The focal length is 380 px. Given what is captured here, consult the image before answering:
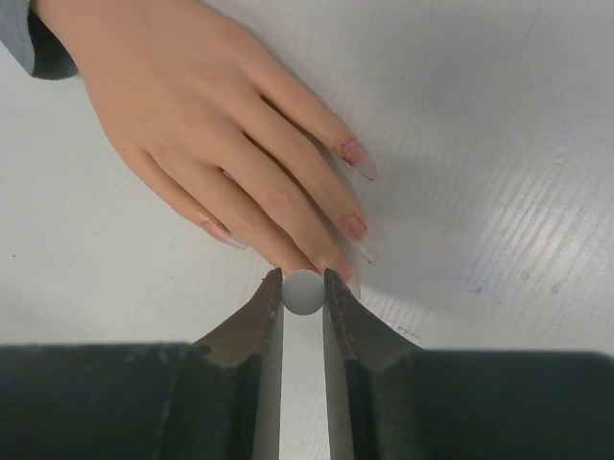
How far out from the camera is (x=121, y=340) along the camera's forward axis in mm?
242

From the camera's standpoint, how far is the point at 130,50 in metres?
0.150

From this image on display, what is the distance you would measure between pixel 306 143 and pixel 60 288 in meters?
0.208

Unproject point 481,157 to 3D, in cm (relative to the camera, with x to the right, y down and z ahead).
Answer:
(6.9, -3.1, 14.7)

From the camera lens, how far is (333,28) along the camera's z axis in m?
0.157

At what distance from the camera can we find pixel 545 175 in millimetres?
141

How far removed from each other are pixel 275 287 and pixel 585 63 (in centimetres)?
13.3

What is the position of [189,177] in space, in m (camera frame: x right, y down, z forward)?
(-0.051, -0.025, 0.161)

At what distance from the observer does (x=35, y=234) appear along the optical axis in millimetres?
251

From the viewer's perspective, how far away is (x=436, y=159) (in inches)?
6.04

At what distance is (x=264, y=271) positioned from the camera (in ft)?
0.634

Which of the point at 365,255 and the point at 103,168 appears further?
the point at 103,168

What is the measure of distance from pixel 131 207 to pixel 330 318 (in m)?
0.165

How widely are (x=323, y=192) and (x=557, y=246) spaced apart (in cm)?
9.4

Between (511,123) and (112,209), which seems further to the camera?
(112,209)

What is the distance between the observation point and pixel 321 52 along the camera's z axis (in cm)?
16.1

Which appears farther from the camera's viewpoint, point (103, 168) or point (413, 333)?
point (103, 168)

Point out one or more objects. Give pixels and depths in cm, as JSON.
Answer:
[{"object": "grey cap", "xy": [304, 293], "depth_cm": 13.3}, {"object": "nails", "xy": [355, 227], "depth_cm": 16.2}]
